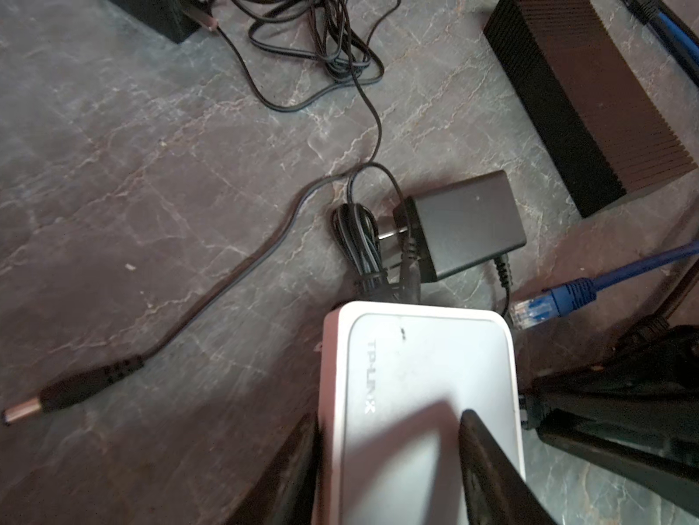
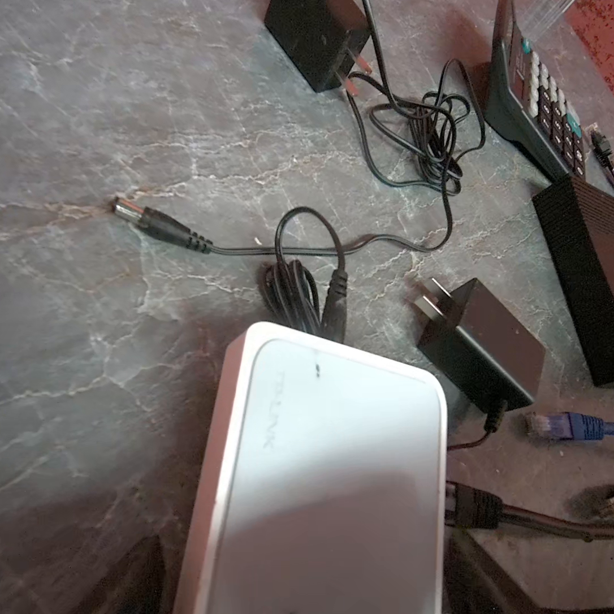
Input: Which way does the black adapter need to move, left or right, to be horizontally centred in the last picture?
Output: left
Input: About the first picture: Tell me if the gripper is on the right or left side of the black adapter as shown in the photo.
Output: left
